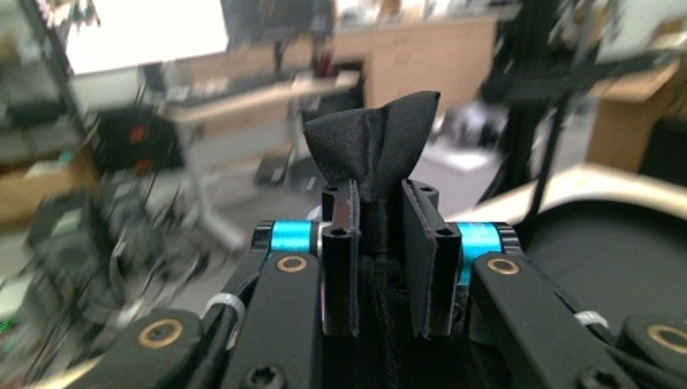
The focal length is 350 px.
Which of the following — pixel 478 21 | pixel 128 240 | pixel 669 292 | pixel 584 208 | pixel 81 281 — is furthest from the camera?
pixel 478 21

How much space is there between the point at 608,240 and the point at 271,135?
5.262 feet

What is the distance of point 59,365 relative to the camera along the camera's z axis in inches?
44.58

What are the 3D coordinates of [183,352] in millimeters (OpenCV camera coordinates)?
(-23, 23, 50)

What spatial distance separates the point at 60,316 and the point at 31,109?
1607 millimetres

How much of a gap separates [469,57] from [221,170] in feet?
7.753

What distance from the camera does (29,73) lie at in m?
2.299

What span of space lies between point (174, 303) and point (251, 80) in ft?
3.305

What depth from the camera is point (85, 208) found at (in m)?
1.255

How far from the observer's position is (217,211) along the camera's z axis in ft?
6.416

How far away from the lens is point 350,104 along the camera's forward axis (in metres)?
2.787

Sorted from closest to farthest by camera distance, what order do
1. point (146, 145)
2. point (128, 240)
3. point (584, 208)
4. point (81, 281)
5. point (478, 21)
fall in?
point (584, 208), point (81, 281), point (128, 240), point (146, 145), point (478, 21)

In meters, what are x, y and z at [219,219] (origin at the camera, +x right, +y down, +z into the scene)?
(-0.616, 0.124, 1.743)

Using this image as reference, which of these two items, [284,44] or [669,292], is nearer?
[669,292]

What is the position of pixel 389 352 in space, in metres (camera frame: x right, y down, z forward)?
(0.010, 0.034, 0.076)

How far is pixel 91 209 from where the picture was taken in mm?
1260

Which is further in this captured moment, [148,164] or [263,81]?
[148,164]

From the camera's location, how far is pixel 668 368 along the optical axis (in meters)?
0.047

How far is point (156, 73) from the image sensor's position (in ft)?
4.658

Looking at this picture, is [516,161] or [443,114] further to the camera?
[443,114]

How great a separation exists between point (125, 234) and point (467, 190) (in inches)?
66.11

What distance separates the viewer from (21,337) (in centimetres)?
108.0

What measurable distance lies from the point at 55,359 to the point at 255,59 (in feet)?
6.075
